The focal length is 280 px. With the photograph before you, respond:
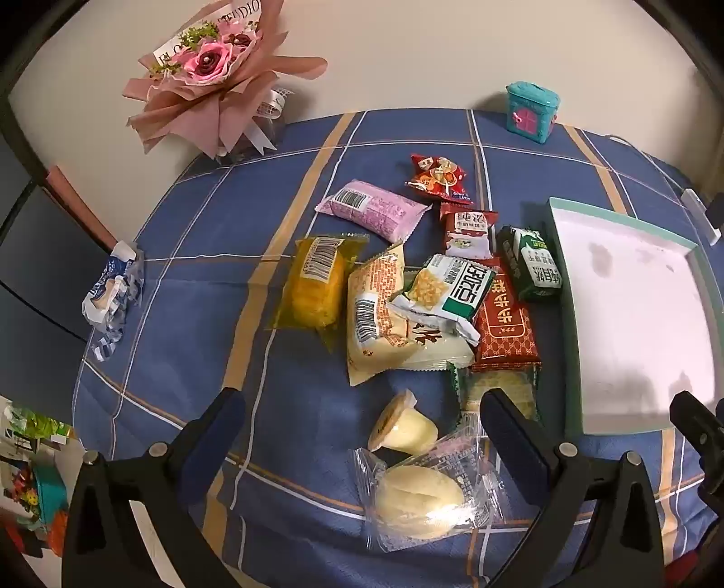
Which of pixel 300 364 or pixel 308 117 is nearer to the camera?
pixel 300 364

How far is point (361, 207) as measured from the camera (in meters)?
0.262

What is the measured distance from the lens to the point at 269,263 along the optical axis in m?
0.293

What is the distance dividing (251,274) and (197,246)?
0.141 metres

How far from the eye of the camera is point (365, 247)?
27.6cm

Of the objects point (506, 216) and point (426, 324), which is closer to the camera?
point (426, 324)

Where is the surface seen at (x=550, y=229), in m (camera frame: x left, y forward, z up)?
(-0.192, 0.227, 0.083)

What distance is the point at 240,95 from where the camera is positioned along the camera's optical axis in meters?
0.285

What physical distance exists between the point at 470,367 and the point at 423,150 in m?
0.302

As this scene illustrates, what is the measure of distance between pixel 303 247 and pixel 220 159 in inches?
15.17

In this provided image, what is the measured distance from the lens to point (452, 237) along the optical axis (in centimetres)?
22.4

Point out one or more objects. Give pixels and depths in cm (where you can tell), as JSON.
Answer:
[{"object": "clear-wrapped pale bun", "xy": [420, 502]}, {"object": "pink paper bouquet", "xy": [212, 73]}, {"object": "small yellow jelly cup", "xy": [402, 428], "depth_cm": 16.2}, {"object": "blue plaid-covered table", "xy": [190, 253], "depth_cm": 34.4}]

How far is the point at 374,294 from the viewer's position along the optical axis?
0.657ft

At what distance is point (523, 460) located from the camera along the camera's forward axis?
67 mm

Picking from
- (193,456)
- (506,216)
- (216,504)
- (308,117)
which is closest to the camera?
(193,456)

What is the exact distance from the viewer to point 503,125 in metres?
0.349

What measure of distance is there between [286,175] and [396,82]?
27.7cm

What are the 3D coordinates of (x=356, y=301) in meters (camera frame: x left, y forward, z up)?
(0.003, 0.200, 0.007)
